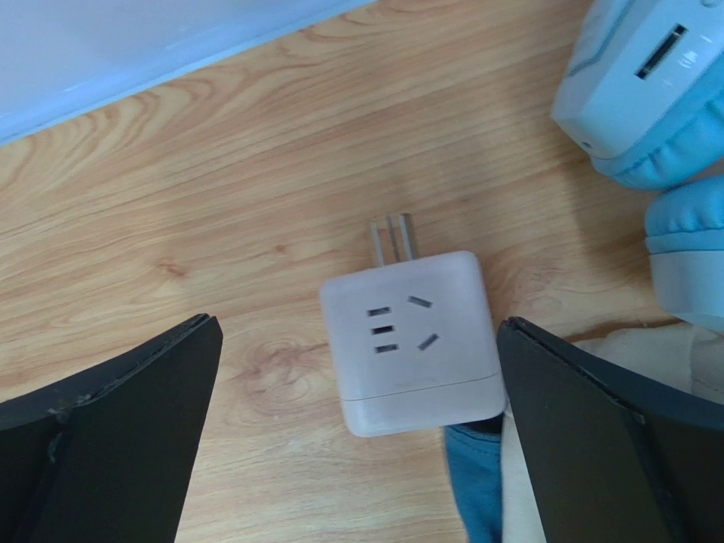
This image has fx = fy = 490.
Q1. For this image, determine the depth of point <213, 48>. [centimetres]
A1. 22.7 cm

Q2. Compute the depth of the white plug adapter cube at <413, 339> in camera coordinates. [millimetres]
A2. 165 mm

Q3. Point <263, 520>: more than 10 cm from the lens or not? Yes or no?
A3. yes

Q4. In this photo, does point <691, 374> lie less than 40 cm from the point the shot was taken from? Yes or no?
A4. yes

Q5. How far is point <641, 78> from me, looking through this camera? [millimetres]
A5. 132 mm

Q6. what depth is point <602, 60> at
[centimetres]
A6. 14.1 cm

